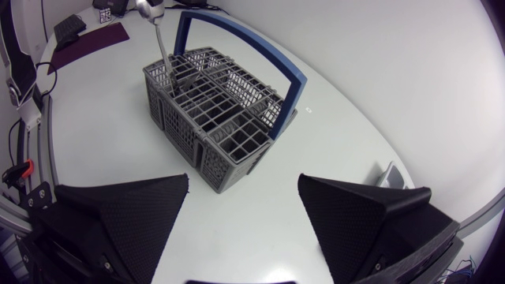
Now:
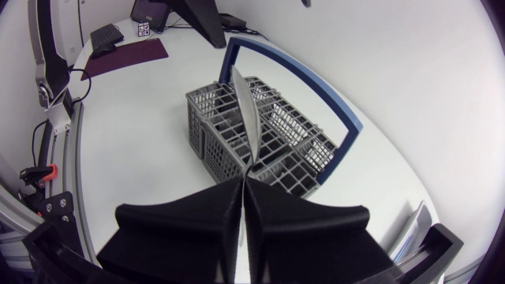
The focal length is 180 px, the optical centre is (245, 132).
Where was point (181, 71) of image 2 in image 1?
[141, 51]
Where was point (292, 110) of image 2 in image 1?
[245, 74]
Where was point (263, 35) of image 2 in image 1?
[224, 9]
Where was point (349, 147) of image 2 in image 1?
[294, 98]
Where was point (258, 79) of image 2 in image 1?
[212, 49]
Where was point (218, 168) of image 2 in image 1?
[178, 135]
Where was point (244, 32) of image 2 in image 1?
[204, 8]
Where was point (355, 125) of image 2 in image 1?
[297, 77]
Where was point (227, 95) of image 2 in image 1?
[181, 65]
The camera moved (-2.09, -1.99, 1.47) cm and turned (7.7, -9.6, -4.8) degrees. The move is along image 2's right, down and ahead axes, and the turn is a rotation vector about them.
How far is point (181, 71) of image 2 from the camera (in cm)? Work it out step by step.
In image 1: (141, 51)
Lens distortion: too large to triangulate
Depth ~ 52.1 cm
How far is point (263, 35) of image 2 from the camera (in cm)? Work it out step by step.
In image 1: (224, 9)
Lens distortion: too large to triangulate
Depth ~ 93.3 cm
